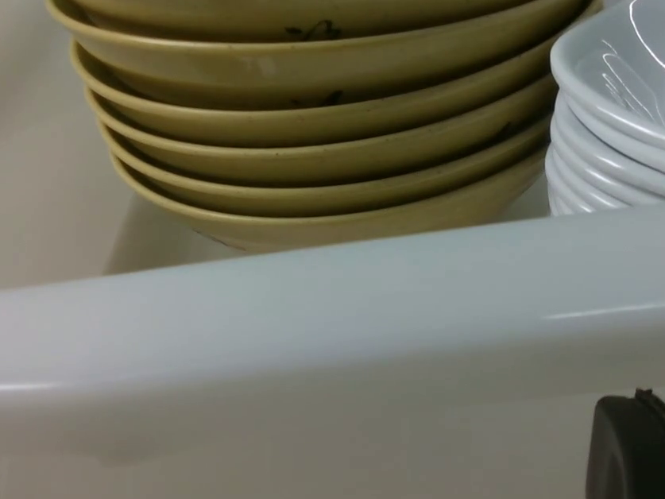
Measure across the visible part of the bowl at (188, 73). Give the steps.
True size ≈ 14.6 cm
Opposite edges: (85, 48), (540, 38)
Size in the image = √((540 - 85)² + (48 - 38)²) = 455 px
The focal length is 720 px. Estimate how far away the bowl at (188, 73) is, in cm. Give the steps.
Distance from the camera = focal length · true size / size in the image = 720 · 14.6 / 455 = 23.1 cm
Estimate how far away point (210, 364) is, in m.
0.114
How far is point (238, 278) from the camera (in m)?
0.126
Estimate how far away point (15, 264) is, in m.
0.316
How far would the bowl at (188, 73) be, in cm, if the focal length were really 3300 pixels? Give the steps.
Distance from the camera = focal length · true size / size in the image = 3300 · 14.6 / 455 = 105.9 cm
